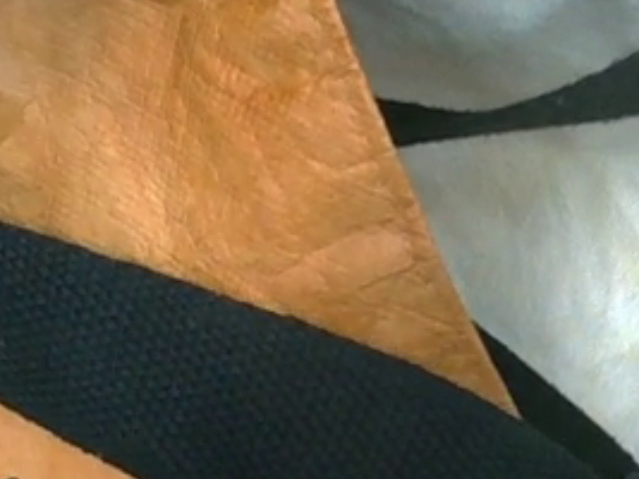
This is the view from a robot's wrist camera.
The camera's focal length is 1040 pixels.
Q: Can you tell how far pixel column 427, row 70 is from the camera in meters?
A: Pixel column 427, row 70 sits about 0.205 m away.
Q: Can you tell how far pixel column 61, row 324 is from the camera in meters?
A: Pixel column 61, row 324 sits about 0.151 m away.
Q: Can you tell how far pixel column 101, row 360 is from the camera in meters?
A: Pixel column 101, row 360 sits about 0.148 m away.
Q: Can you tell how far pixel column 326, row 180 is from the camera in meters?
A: Pixel column 326, row 180 sits about 0.144 m away.
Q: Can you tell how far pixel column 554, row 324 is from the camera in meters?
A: Pixel column 554, row 324 sits about 0.244 m away.
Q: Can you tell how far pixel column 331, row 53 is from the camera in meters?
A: Pixel column 331, row 53 sits about 0.139 m away.
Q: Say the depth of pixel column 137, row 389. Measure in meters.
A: 0.147 m from the camera.
